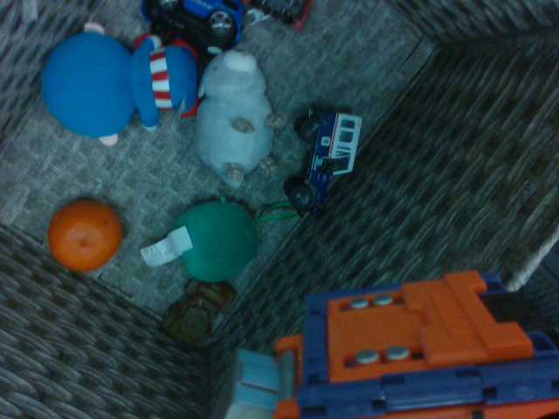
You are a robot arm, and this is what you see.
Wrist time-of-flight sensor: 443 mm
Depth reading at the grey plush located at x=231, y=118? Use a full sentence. The image puts the grey plush located at x=231, y=118 at a depth of 0.422 m.
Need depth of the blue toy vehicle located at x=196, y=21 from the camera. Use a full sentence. The blue toy vehicle located at x=196, y=21 is at a depth of 0.424 m.
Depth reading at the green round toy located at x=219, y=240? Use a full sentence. The image puts the green round toy located at x=219, y=240 at a depth of 0.492 m.
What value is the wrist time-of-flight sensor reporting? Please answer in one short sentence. The wrist time-of-flight sensor is reporting 443 mm.
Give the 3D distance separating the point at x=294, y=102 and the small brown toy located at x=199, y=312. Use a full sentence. Between the point at x=294, y=102 and the small brown toy located at x=199, y=312, the distance is 0.225 m.
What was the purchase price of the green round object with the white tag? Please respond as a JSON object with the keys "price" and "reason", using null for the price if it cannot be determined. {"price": null, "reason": "The purchase price cannot be determined from the photo."}
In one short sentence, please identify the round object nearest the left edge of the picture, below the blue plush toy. It appears to be an orange citrus fruit, such as a mandarin.
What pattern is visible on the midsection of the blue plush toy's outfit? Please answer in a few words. Red and white stripes.
